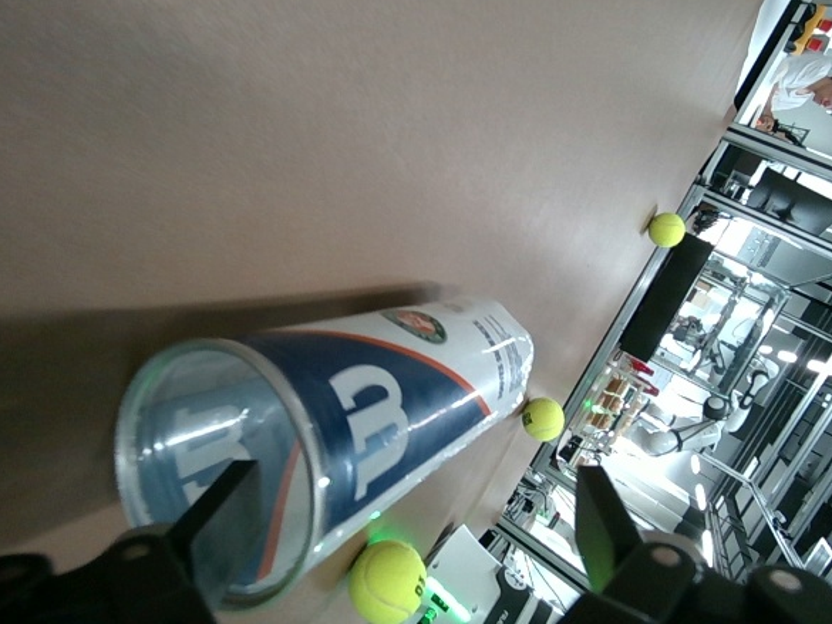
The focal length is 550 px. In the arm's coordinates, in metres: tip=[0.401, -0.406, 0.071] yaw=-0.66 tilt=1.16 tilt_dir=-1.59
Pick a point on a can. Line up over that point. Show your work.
Can: at (350, 407)
Where the gripper would land: (380, 468)
Error right in the picture ≈ 0.005 m (measured parallel to the ground, though from here the point appears left of the landing spot)
Error up in the picture ≈ 0.018 m
Picture right, in the arm's axes = (cos(yaw), sin(yaw)) = (cos(-0.66), sin(-0.66)) = (0.790, -0.613)
Picture up, in the arm's axes = (-sin(yaw), cos(yaw)) = (0.613, 0.790)
Move = error right * picture right + error up * picture up = 0.005 * (0.790, -0.613) + 0.018 * (0.613, 0.790) = (0.015, 0.011) m
Goal = tip + move = (0.401, -0.406) + (0.015, 0.011) = (0.416, -0.395) m
Length of the move = sqrt(0.015^2 + 0.011^2) = 0.019 m
Lined up already (within 0.02 m)? 0.019 < 0.02, so yes
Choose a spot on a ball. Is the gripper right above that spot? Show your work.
Ball: at (387, 574)
Where the gripper would land: (380, 468)
Error right in the picture ≈ 0.003 m
Error up in the picture ≈ -0.340 m
Picture right, in the arm's axes = (cos(yaw), sin(yaw)) = (cos(-0.66), sin(-0.66)) = (0.790, -0.613)
Picture up, in the arm's axes = (-sin(yaw), cos(yaw)) = (0.613, 0.790)
Move = error right * picture right + error up * picture up = 0.003 * (0.790, -0.613) + (-0.340) * (0.613, 0.790) = (-0.206, -0.270) m
Goal = tip + move = (0.401, -0.406) + (-0.206, -0.270) = (0.195, -0.676) m
Length of the move = sqrt((-0.206)^2 + (-0.270)^2) = 0.340 m
Lined up (within 0.02 m)? 0.340 >= 0.02, so no
